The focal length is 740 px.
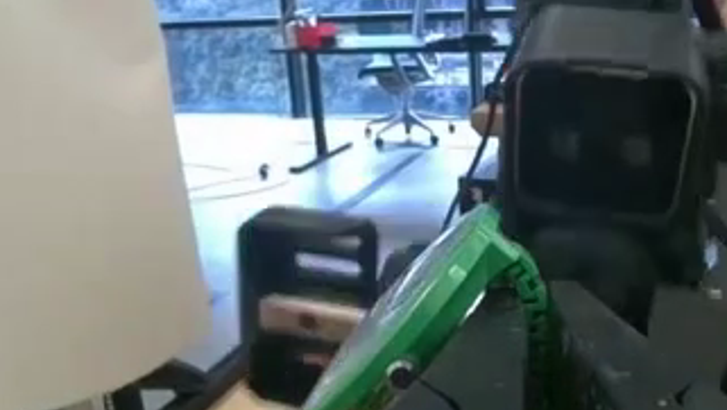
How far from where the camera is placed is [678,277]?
7.03 inches

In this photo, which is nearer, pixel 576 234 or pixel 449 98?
pixel 576 234

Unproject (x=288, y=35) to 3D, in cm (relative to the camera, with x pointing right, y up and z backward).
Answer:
(-48.2, 114.3, -502.5)

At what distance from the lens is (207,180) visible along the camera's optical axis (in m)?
4.666

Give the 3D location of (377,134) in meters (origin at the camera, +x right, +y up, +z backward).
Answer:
(0.111, 0.483, -5.068)

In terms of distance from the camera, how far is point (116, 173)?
1.245 ft

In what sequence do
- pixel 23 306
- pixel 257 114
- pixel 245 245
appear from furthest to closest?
1. pixel 257 114
2. pixel 23 306
3. pixel 245 245

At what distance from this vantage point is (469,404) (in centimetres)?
6.8

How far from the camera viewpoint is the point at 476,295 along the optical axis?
101 mm

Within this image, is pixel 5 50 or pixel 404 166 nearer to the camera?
pixel 5 50

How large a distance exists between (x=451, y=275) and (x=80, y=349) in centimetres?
31.8

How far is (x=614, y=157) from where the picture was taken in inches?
6.85

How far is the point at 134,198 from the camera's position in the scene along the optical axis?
38.8 cm

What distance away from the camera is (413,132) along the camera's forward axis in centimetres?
497.3

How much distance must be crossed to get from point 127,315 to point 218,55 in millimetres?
5071

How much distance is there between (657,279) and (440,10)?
464.9 centimetres

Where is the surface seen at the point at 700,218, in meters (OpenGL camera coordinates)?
(0.086, -0.004, -0.176)

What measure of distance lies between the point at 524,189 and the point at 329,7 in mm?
4895

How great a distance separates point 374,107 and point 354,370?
4931 mm

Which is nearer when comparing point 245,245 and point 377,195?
point 245,245

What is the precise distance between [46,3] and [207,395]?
0.426 metres

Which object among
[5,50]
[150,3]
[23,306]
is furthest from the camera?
[150,3]

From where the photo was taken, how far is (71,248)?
37.1cm
